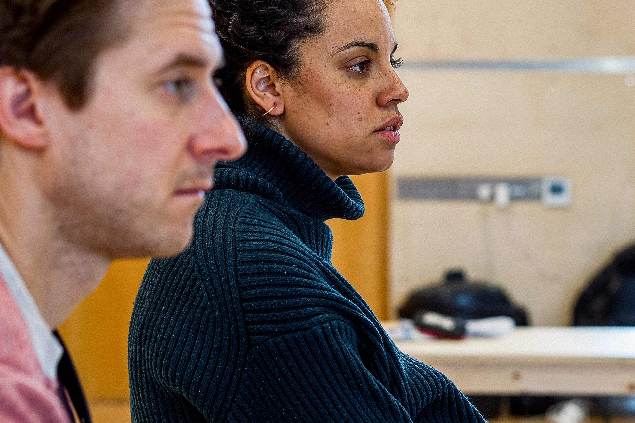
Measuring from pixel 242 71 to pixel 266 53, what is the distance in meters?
0.04

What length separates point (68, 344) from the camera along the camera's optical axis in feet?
16.1

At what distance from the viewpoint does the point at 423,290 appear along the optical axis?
4.74 meters

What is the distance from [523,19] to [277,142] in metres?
3.92

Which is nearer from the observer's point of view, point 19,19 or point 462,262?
point 19,19

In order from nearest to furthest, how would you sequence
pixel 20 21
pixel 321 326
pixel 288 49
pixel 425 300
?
pixel 20 21 < pixel 321 326 < pixel 288 49 < pixel 425 300

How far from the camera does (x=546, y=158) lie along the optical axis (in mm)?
4955

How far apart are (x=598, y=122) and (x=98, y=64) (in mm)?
4505

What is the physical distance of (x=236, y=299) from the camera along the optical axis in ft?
3.46

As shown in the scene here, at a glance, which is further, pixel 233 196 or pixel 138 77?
pixel 233 196

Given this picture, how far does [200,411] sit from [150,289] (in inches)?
6.4

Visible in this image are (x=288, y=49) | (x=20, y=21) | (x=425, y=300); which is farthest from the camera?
(x=425, y=300)

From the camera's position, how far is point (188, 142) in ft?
2.45

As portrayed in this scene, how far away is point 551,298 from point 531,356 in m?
2.08

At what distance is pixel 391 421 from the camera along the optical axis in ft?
3.63

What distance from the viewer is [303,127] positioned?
1.34 m

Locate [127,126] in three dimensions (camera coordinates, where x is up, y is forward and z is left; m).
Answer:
(0.06, 0.71, 0.13)

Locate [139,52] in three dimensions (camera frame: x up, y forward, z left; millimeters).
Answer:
(111, 712, 125)

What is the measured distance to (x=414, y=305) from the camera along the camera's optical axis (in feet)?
15.5

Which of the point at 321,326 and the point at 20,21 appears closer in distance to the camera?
the point at 20,21

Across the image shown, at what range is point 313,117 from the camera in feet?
4.38

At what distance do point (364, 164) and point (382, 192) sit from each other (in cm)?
368

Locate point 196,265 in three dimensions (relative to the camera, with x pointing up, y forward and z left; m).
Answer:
(-0.06, 1.08, 0.13)
